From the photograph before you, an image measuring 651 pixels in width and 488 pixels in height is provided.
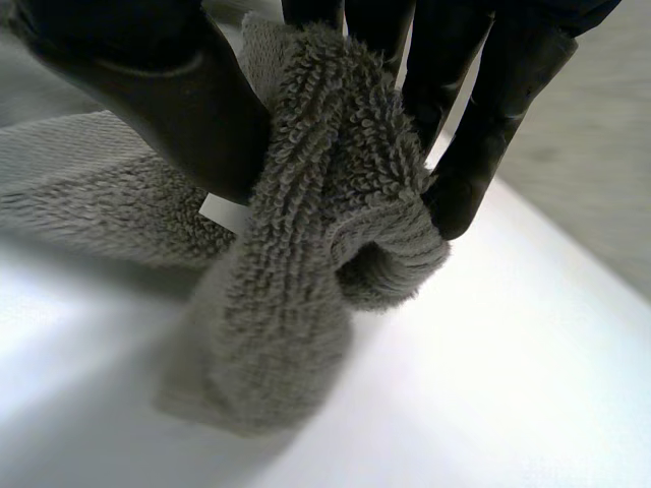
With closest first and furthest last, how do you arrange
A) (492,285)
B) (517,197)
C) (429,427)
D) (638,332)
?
(429,427) < (492,285) < (638,332) < (517,197)

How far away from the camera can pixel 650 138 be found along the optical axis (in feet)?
1.748

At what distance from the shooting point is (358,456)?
167mm

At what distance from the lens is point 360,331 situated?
0.719 ft

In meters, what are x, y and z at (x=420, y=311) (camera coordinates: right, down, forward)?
(0.064, 0.046, 0.260)

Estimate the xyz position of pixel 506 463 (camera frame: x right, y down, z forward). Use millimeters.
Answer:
(96, 117, 208)

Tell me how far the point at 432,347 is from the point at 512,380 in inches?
2.58

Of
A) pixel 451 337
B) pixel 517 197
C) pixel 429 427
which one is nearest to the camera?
pixel 429 427

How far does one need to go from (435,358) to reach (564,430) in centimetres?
10.1

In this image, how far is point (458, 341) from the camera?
10.20 inches

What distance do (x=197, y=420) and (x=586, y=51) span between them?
65.9 cm

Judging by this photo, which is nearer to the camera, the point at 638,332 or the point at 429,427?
the point at 429,427

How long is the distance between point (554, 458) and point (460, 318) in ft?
0.310

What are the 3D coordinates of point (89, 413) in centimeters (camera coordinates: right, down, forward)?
(-7.7, 5.7, 13.1)

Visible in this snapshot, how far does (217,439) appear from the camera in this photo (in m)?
0.145

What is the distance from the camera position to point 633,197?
1.834 feet

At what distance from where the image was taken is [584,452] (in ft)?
0.806

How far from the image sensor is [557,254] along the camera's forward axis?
509mm

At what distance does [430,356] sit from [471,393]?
3.1cm

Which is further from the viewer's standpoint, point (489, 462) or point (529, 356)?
point (529, 356)

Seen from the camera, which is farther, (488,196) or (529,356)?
(488,196)

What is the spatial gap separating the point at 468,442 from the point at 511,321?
13.7 cm

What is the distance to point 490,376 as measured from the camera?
0.252 meters
